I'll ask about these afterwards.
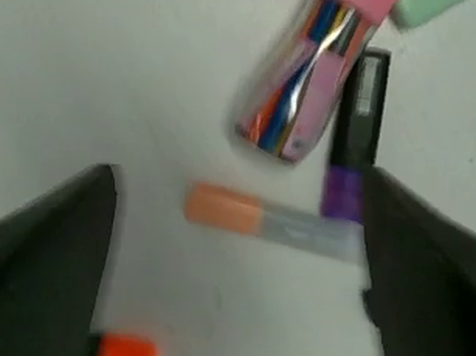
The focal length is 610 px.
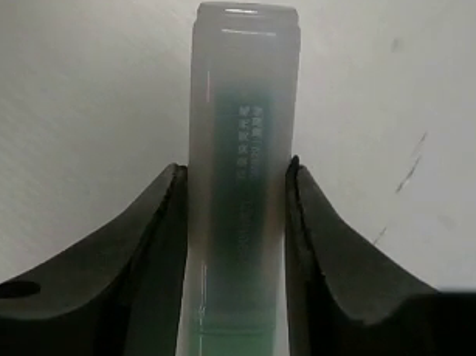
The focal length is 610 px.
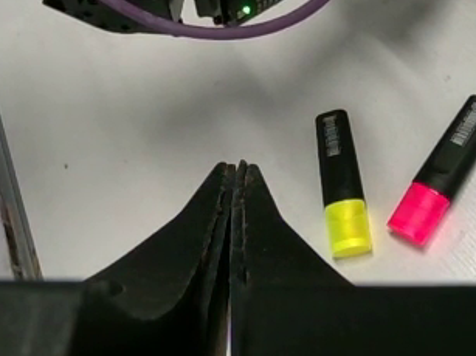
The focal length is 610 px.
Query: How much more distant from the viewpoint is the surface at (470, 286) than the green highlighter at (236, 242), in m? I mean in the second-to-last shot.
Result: about 0.180 m
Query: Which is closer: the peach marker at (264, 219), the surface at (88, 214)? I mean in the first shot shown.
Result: the surface at (88, 214)
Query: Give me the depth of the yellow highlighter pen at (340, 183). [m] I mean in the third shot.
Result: about 0.401 m
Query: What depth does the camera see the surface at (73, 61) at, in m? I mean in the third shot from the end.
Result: about 0.361 m
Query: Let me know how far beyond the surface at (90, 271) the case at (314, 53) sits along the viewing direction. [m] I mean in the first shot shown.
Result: about 0.190 m
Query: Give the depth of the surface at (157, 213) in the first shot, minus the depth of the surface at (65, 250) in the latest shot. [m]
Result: -0.120 m
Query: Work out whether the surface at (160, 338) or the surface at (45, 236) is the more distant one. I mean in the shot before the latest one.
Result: the surface at (45, 236)
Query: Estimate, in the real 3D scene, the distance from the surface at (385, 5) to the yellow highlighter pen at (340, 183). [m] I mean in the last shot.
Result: about 0.159 m
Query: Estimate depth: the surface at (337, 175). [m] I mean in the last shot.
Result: about 0.405 m
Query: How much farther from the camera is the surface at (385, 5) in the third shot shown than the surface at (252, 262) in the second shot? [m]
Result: 0.316 m
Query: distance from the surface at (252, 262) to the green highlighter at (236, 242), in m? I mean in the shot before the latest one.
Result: about 0.007 m
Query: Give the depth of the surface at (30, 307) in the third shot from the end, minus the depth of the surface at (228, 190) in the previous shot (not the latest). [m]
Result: -0.042 m
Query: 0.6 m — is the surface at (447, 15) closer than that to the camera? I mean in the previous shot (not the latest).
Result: yep
